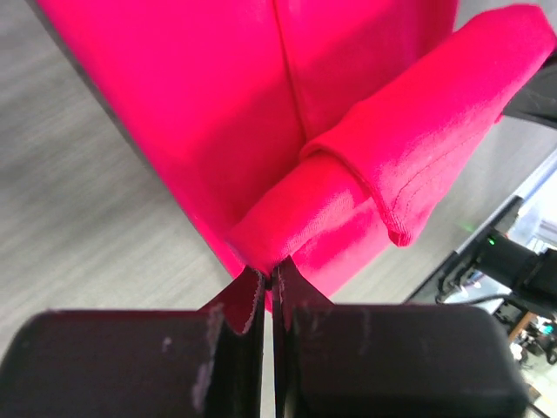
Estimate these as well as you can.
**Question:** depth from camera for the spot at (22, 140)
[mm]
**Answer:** ~110 mm

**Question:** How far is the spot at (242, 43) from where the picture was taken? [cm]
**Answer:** ~13.9 cm

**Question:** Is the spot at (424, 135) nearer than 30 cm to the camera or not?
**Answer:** yes

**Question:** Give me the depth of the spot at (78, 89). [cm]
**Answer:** ~11.3 cm

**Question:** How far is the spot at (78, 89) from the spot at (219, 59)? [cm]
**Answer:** ~5.3 cm

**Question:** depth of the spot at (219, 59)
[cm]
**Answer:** ~13.6 cm

